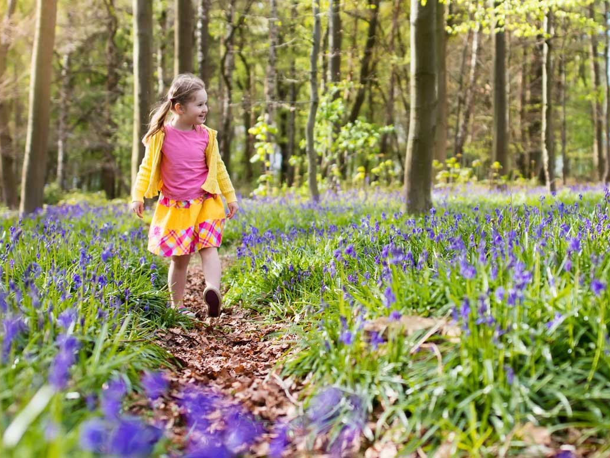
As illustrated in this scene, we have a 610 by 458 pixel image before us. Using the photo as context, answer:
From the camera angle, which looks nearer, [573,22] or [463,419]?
[463,419]

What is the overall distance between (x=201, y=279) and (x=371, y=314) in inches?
163

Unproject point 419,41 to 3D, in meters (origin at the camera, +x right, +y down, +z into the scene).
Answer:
(1.36, -2.22, 6.38)

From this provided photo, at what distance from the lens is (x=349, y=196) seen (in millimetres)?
11256

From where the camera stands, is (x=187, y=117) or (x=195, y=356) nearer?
(x=195, y=356)

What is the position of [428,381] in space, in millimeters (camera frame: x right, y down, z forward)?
(553, 683, 2401)

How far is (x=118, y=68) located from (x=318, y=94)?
14.8 metres

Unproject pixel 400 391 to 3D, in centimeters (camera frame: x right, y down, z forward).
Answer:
(45, 76, 250)

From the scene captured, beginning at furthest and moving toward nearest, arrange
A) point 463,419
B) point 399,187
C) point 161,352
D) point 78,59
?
point 78,59, point 399,187, point 161,352, point 463,419

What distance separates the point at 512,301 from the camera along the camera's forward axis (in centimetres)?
243

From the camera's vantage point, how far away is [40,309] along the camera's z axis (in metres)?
2.93

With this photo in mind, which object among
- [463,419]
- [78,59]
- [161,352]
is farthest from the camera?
[78,59]

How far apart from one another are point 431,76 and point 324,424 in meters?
5.06

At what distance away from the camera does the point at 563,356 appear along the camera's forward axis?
2.44m

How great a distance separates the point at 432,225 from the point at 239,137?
32.7 metres

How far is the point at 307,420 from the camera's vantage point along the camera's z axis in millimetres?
2504

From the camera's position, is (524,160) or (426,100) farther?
(524,160)

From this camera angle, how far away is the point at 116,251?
5.12 meters

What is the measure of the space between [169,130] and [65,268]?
4.82ft

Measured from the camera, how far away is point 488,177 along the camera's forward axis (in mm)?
15324

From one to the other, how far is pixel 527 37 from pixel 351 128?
11.5 metres

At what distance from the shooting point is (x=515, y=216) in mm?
4675

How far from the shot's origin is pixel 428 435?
2.17 meters
